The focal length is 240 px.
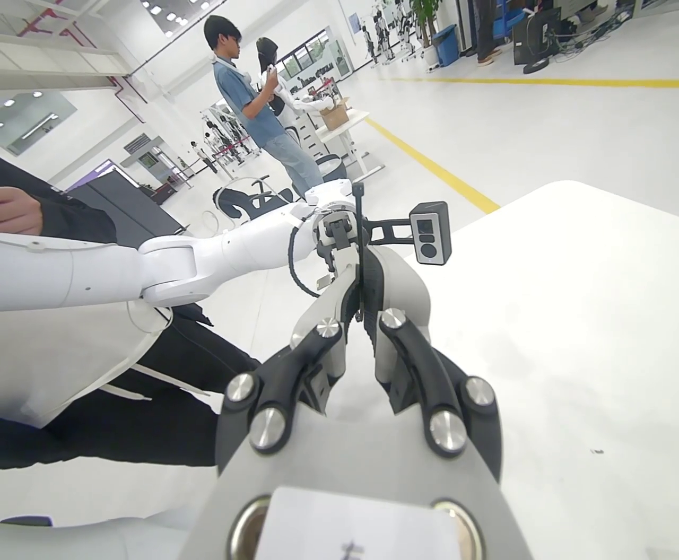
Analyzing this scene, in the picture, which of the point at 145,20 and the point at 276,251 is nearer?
the point at 276,251

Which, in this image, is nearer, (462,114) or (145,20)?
(462,114)

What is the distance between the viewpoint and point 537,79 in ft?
8.478

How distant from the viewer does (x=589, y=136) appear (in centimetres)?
167.6

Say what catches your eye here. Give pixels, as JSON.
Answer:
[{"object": "thin black zip tie", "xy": [361, 238]}]

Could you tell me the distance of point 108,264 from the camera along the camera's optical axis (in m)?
0.342

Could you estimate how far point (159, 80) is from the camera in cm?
518.5

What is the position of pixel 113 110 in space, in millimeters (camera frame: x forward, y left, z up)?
(5088, 5320, 3278)

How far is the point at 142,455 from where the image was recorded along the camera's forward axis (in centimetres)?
60.7

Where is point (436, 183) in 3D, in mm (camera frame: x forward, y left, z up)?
(2114, -685, 702)

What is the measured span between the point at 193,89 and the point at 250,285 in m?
5.810

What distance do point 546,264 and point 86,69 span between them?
7.931 m

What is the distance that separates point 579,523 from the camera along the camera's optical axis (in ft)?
0.858

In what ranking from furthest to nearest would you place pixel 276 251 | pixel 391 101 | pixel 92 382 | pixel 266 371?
1. pixel 391 101
2. pixel 92 382
3. pixel 276 251
4. pixel 266 371

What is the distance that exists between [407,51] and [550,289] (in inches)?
275.20

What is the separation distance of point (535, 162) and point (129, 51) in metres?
7.872

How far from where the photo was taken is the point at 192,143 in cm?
543.7

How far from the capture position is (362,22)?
210.81 inches
